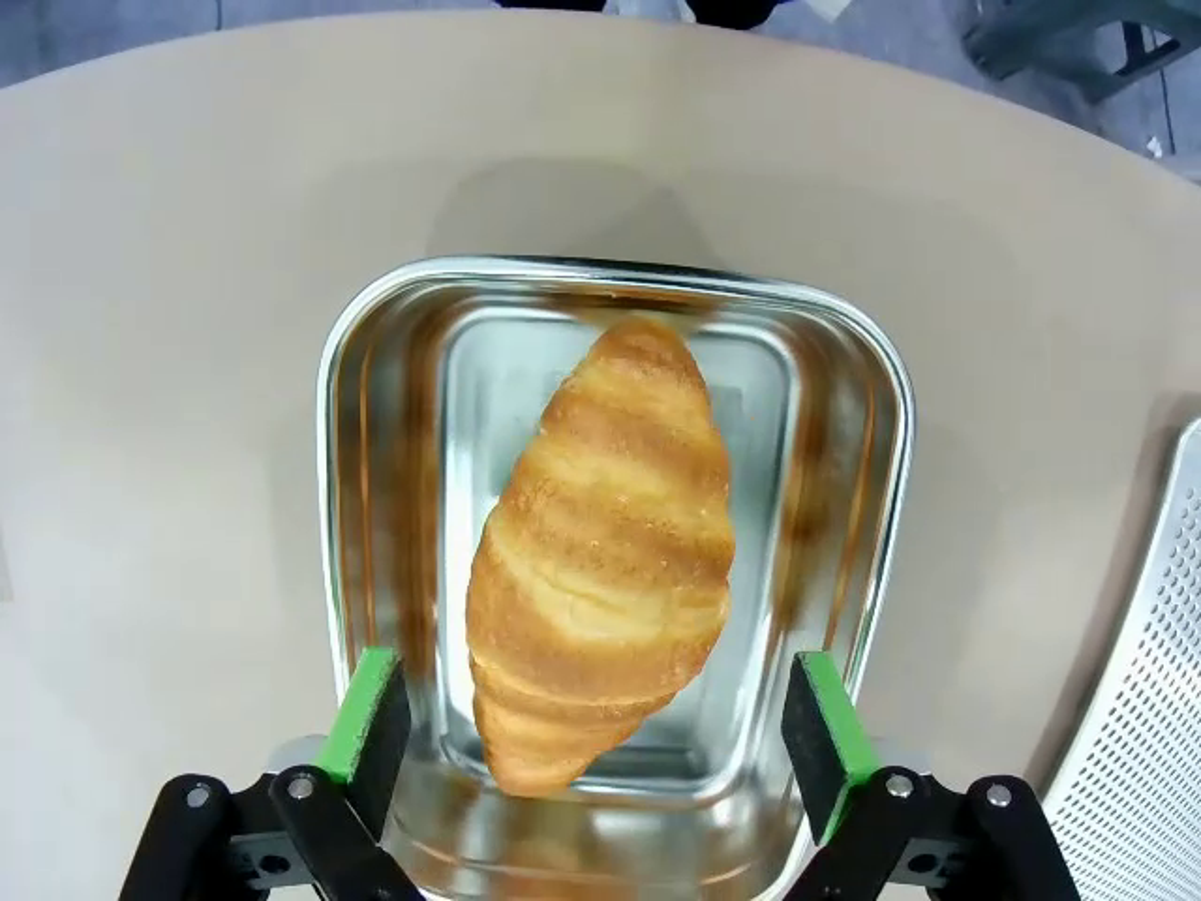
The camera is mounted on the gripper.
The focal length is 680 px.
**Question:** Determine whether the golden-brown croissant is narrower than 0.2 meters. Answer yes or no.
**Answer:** Yes

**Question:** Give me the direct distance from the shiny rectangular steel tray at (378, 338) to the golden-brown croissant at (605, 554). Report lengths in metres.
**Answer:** 0.072 meters

